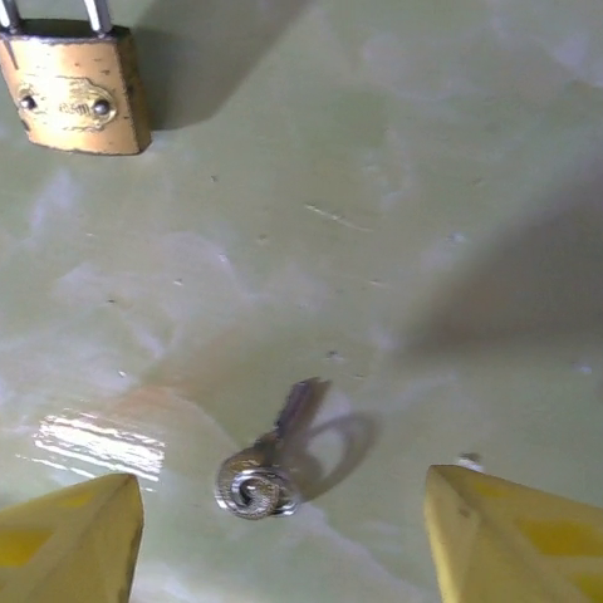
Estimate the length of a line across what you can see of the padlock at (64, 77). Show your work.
Real span ≈ 3.0 cm
Endpoints: (4, 77), (140, 77)
Apparent span = 140 - 4 = 136 px
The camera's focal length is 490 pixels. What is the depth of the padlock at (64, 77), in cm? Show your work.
Distance = focal length × real span / apparent span = 490 × 3.0 / 136 = 10.8 cm
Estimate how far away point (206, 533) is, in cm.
11.8
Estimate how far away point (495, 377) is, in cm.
11.0
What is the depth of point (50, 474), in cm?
12.4
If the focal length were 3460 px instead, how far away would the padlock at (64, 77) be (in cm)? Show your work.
Distance = focal length × real span / apparent span = 3460 × 3.0 / 136 = 76.3 cm
